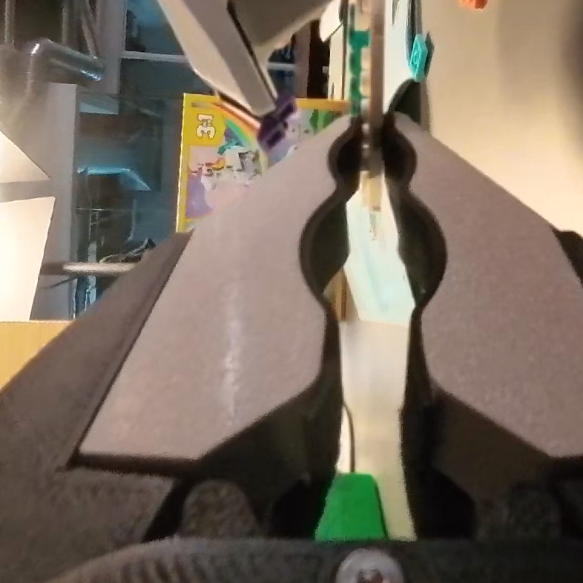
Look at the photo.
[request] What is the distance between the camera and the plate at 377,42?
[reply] 12 cm
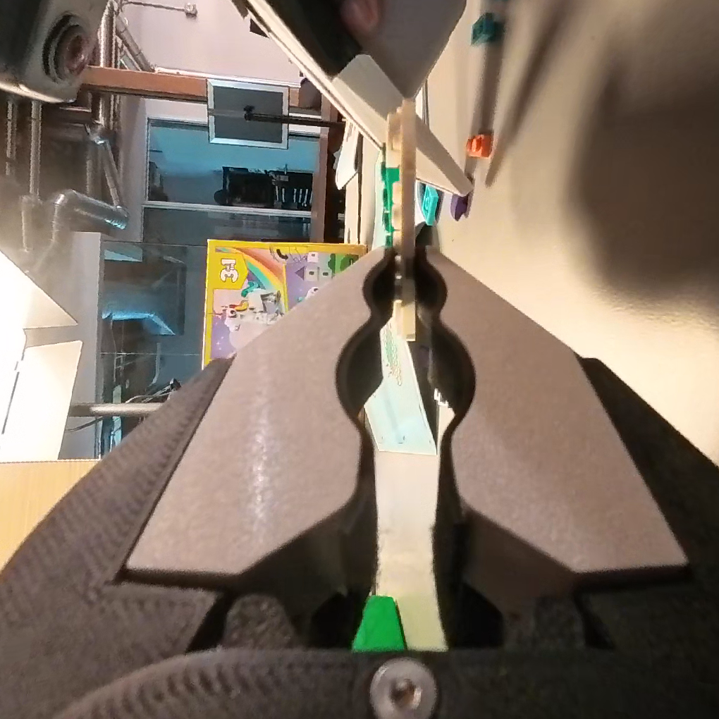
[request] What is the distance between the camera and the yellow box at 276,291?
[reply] 52 cm
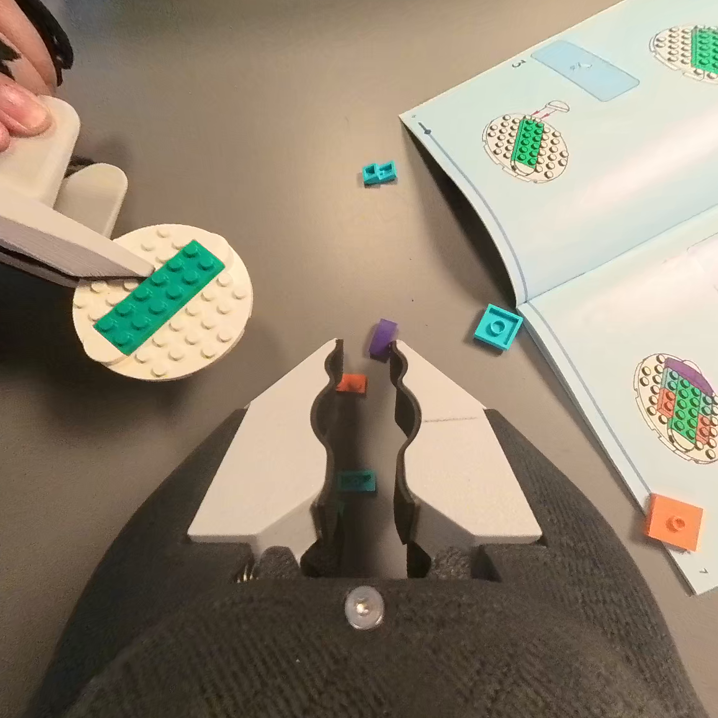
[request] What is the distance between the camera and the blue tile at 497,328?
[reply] 15 cm
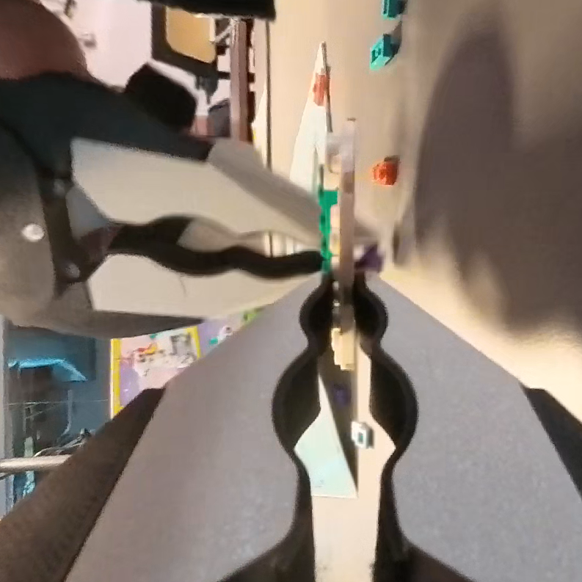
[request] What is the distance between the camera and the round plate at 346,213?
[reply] 13 cm
